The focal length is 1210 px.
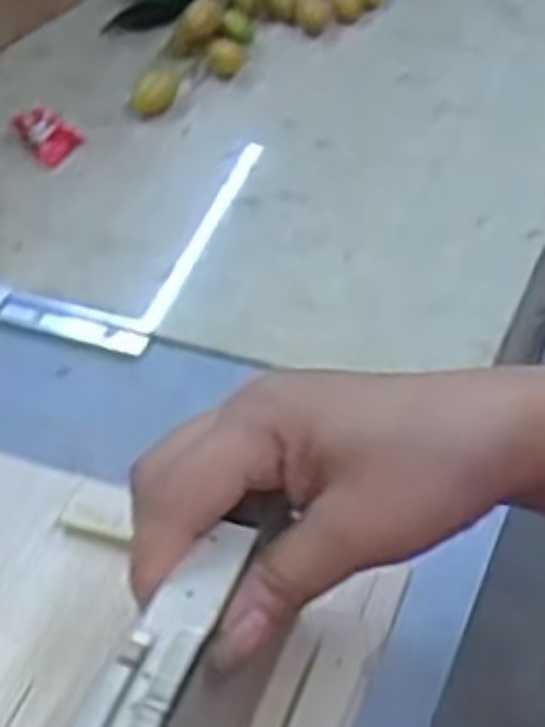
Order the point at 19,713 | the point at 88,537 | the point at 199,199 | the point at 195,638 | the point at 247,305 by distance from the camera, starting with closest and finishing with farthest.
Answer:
the point at 195,638, the point at 19,713, the point at 88,537, the point at 247,305, the point at 199,199

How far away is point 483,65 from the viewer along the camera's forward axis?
71.9 centimetres

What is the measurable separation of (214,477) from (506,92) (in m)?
0.450

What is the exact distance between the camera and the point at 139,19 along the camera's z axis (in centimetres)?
76.9

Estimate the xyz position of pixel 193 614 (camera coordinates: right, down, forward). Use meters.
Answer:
(-0.020, 0.065, 0.312)

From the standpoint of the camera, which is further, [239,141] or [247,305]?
[239,141]

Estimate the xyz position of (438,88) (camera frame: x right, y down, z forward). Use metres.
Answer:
(0.097, -0.161, 0.708)

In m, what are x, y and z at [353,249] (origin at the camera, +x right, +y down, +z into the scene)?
(0.040, -0.057, 0.602)

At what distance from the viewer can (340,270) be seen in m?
0.591

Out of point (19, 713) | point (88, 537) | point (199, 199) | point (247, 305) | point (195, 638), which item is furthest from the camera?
point (199, 199)

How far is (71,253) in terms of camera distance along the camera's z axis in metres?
0.621

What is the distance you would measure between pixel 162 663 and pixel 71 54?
1.709 ft

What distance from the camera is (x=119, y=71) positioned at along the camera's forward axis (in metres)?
0.723

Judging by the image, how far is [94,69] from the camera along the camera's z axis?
0.726 m

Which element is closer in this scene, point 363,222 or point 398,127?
point 363,222

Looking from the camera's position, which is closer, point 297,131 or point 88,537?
point 88,537

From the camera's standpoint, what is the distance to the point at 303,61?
28.88 inches

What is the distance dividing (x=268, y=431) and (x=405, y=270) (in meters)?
0.287

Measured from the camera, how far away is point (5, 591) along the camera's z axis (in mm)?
424

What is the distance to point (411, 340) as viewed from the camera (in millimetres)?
560

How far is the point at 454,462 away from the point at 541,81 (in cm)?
44.2

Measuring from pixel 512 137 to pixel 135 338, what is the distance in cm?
24.9

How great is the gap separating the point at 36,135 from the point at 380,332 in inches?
9.45
